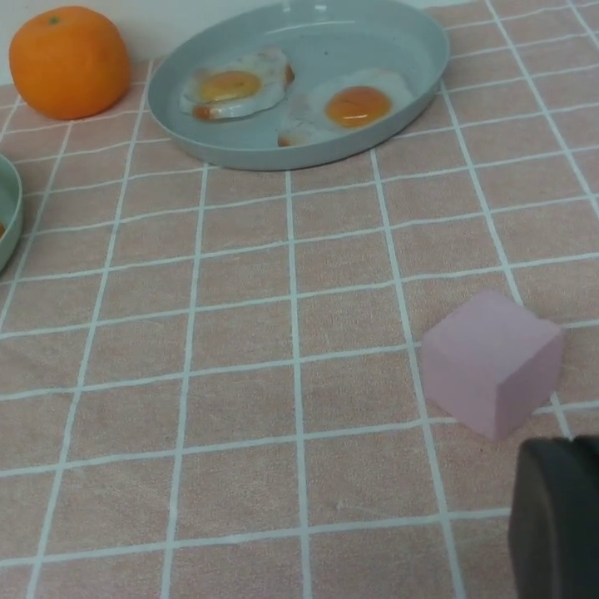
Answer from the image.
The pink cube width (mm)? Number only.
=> 51
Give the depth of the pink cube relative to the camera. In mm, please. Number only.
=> 256
